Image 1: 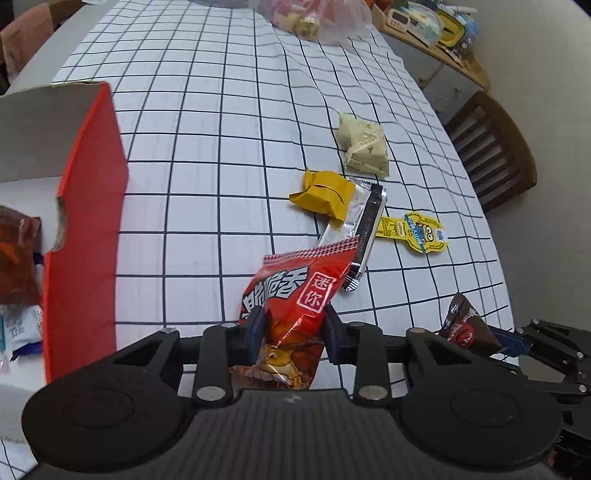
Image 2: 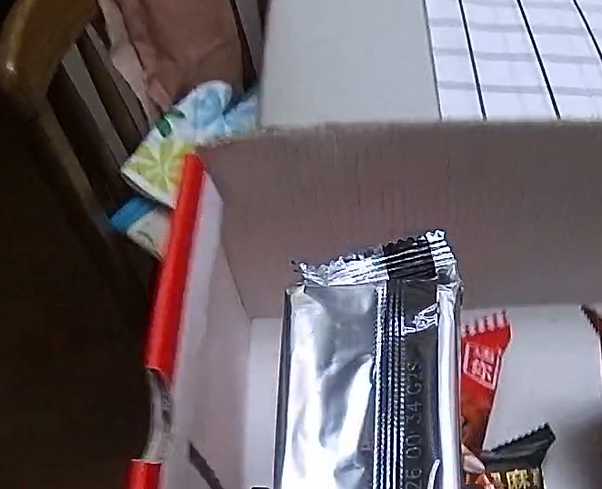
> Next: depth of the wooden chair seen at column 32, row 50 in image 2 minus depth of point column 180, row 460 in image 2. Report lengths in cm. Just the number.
34.7
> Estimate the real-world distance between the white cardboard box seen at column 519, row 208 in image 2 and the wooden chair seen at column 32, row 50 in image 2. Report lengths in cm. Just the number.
44.8
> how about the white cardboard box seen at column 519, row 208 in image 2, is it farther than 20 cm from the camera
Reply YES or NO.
YES
